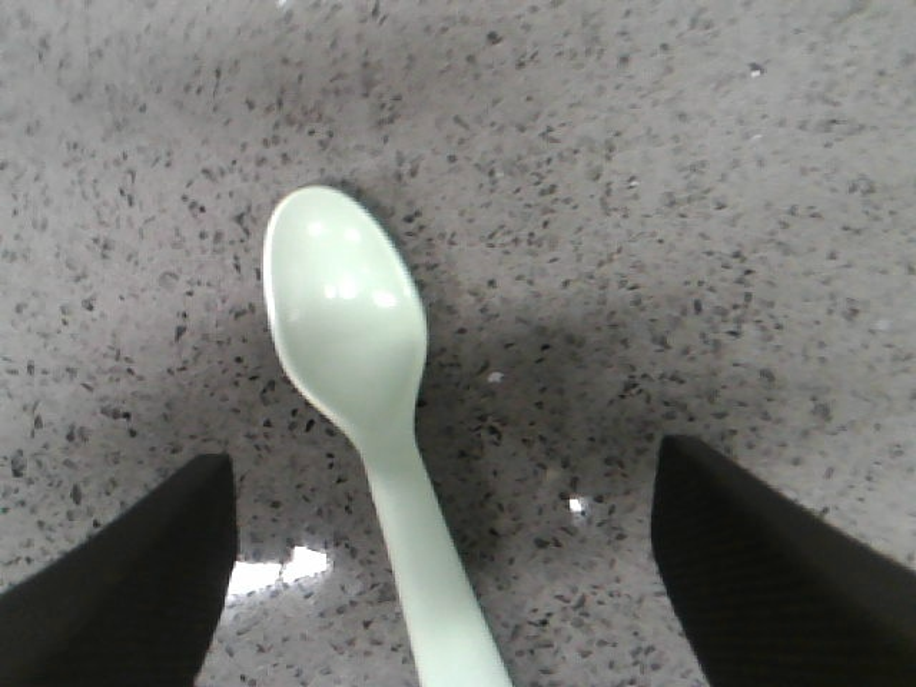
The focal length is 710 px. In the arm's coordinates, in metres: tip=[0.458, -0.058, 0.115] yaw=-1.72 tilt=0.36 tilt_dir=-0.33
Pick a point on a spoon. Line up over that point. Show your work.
Spoon: pixel (345, 308)
Where the gripper would land: (424, 435)
Gap right in the image ≈ -0.020 m
Gap up in the image ≈ 0.029 m
Image right, in the arm's axes = (cos(yaw), sin(yaw)) = (cos(-1.72), sin(-1.72)) = (-0.149, -0.989)
Image up, in the arm's axes = (-sin(yaw), cos(yaw)) = (0.989, -0.149)
Move = gap right × image right + gap up × image up = -0.020 × (-0.149, -0.989) + 0.029 × (0.989, -0.149) = (0.032, 0.015) m
New position = tip + move = (0.458, -0.058) + (0.032, 0.015) = (0.490, -0.043) m
Distance to move = √(0.032² + 0.015²) = 0.035 m
Already lined up (within 0.02 m)? 0.035 ≥ 0.02, so no
